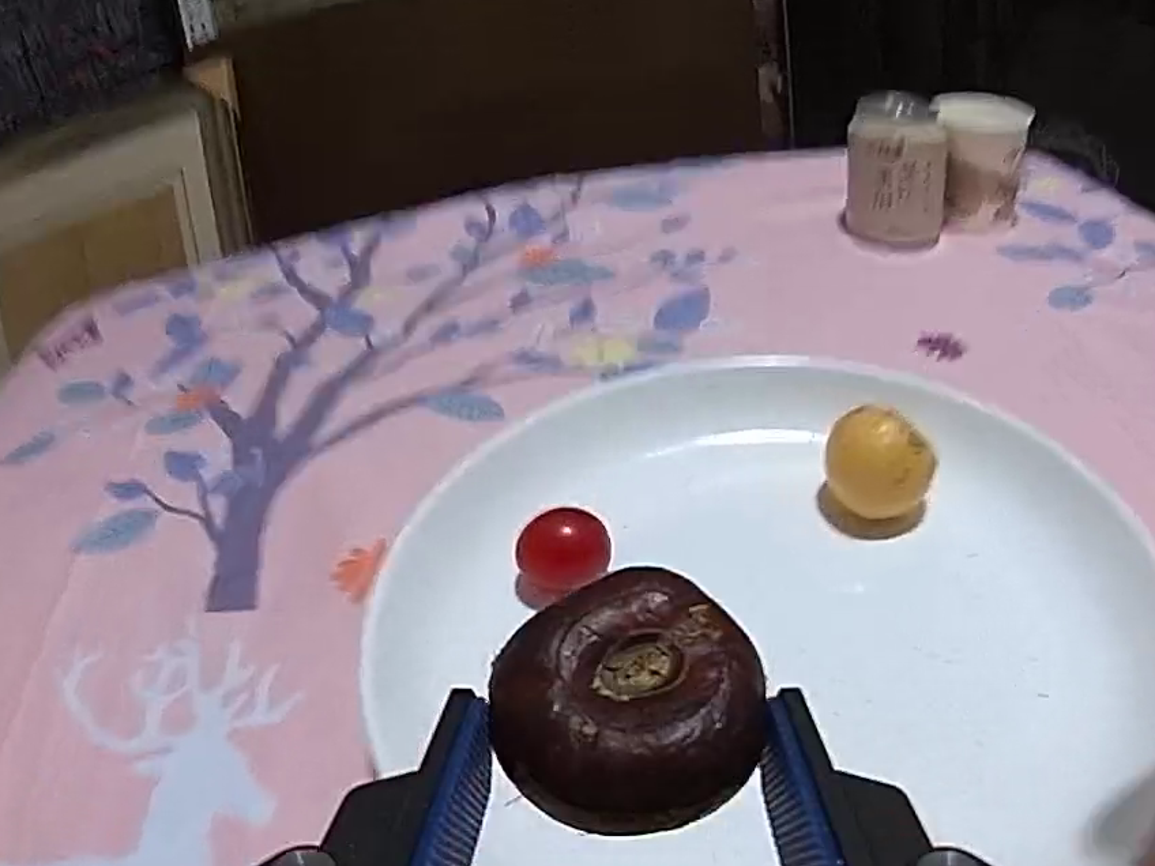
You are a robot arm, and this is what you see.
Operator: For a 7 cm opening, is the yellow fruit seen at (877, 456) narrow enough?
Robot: Yes
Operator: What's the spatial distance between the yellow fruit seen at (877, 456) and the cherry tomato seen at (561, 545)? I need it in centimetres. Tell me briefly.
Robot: approx 11.3 cm
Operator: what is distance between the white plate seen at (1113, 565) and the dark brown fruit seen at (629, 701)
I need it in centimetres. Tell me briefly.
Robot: I'd say 21.7 cm.
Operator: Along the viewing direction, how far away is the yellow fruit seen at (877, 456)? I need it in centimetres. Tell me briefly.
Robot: It's roughly 28.2 cm from the lens.
